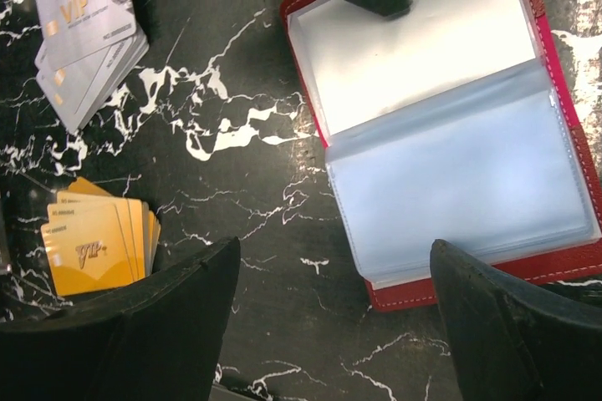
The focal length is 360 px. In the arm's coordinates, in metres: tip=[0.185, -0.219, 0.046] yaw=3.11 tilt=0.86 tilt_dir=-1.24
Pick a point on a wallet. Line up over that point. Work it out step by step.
Wallet: pixel (459, 163)
Spot straight below the gripper: (352, 237)
Offset right in the picture ~ 0.047 m
Offset up in the picture ~ 0.034 m
Picture right, in the arm's axes = (cos(yaw), sin(yaw)) = (cos(3.11), sin(3.11)) = (-1.000, 0.032)
Picture up, in the arm's axes = (-sin(yaw), cos(yaw)) = (-0.032, -1.000)
Move = offset right * picture right + offset up * picture up = 0.047 * (-1.000, 0.032) + 0.034 * (-0.032, -1.000) = (-0.048, -0.032) m
Target = tip + move = (0.185, -0.219) + (-0.048, -0.032) = (0.137, -0.251) m
Length of the move = sqrt((-0.048)**2 + (-0.032)**2) = 0.058 m
Lined up before moving (within 0.02 m)? 0.058 >= 0.02, so no
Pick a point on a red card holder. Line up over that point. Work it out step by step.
Red card holder: pixel (594, 258)
Spot straight below the gripper: (352, 237)
Offset right in the picture ~ 0.098 m
Offset up in the picture ~ -0.003 m
Picture right, in the arm's axes = (cos(yaw), sin(yaw)) = (cos(3.11), sin(3.11)) = (-1.000, 0.032)
Picture up, in the arm's axes = (-sin(yaw), cos(yaw)) = (-0.032, -1.000)
Move = offset right * picture right + offset up * picture up = 0.098 * (-1.000, 0.032) + (-0.003) * (-0.032, -1.000) = (-0.098, 0.006) m
Target = tip + move = (0.185, -0.219) + (-0.098, 0.006) = (0.087, -0.213) m
Length of the move = sqrt((-0.098)**2 + 0.006**2) = 0.098 m
Lined up before moving (within 0.02 m)? 0.098 >= 0.02, so no
